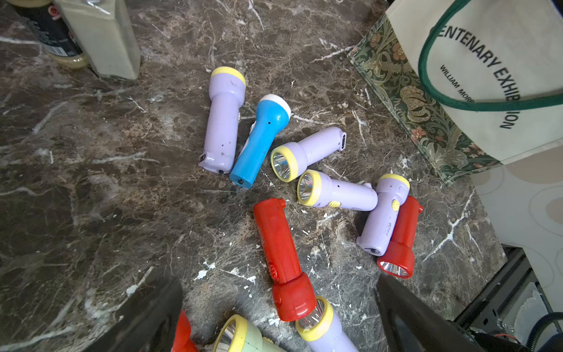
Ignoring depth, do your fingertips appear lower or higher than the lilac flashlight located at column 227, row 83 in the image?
lower
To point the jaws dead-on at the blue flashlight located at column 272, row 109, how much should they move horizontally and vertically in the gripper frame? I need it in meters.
left 0.008 m, up 0.045 m
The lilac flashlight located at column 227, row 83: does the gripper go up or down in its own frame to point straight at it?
up
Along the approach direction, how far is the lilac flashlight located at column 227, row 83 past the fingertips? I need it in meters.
0.197 m
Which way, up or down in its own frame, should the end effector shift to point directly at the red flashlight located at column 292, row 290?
down
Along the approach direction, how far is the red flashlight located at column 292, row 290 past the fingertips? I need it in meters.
0.072 m
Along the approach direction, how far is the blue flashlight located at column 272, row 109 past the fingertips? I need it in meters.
0.199 m
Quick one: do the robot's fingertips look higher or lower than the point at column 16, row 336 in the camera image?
higher
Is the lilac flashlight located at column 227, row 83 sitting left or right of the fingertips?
left
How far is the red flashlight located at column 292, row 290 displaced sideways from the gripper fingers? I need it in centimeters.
right 1.4 cm
